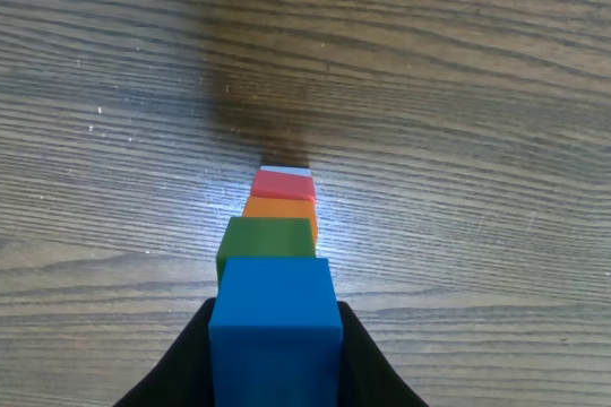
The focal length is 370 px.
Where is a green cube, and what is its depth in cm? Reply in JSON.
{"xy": [257, 236], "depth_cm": 10.5}
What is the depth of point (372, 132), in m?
0.18
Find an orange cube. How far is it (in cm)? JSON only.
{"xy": [261, 207], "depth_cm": 13.1}
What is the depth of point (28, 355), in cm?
24.3
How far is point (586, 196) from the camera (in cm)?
19.3
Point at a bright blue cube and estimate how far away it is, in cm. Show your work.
Position in the image: (274, 327)
Opposite edges: (209, 332), (342, 332)
Size in pixels = 342 - 209 = 133 px
True size ≈ 2.6 cm
Distance from the camera = focal length × true size / size in pixels = 370 × 2.6 / 133 = 7.2 cm
